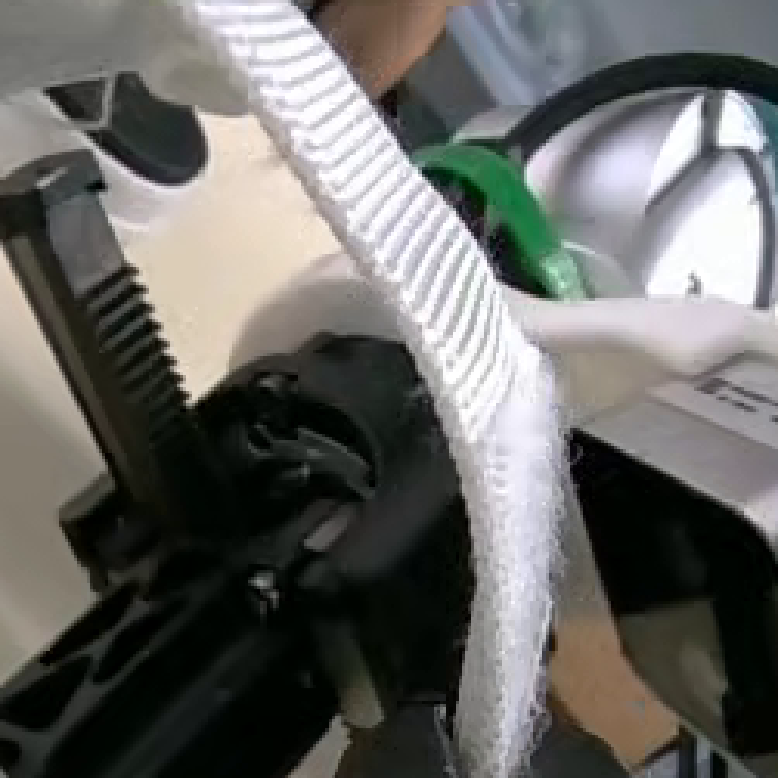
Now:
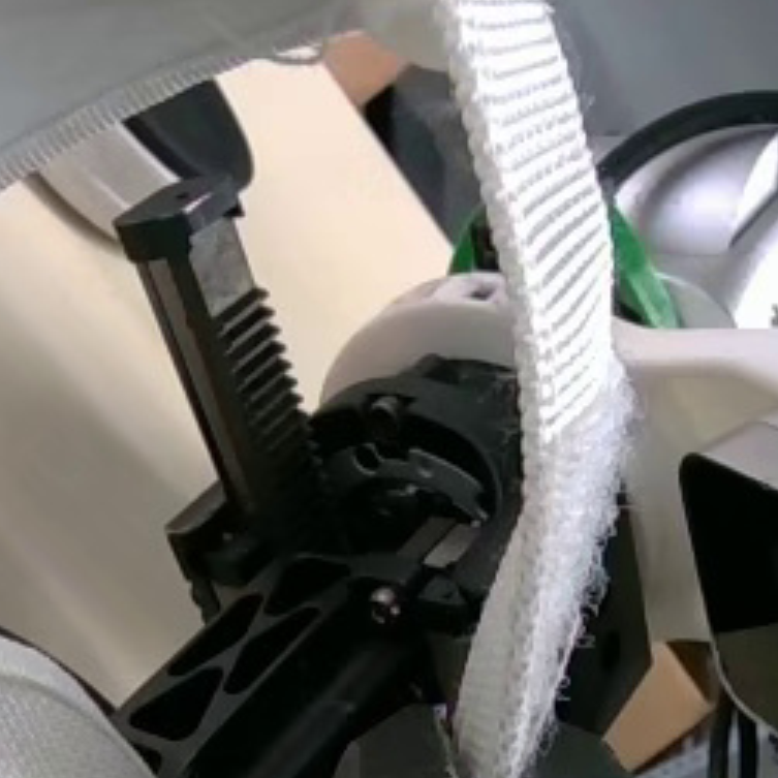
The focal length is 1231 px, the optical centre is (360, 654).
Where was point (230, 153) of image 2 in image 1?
[171, 132]
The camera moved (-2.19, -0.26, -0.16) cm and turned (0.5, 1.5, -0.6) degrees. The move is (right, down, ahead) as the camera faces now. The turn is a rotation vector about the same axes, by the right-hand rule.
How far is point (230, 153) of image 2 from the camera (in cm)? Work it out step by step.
In image 1: (171, 132)
Lens distortion: small
Corrected for the turn = (171, 132) rotated by (-0.5, -1.5, 0.6) degrees = (144, 140)
Shift in x = 144 - 230 = -86 px
Pixels from centre = 144 - 360 = -216 px
Depth = (focal length * move right - pixels from centre * move ahead) / shift = (1231 * (-2.19) - (-216) * (-0.16)) / (-86) = (-2695.89 - 34.56) / (-86) = -2730.45 / (-86) = 31.7 cm
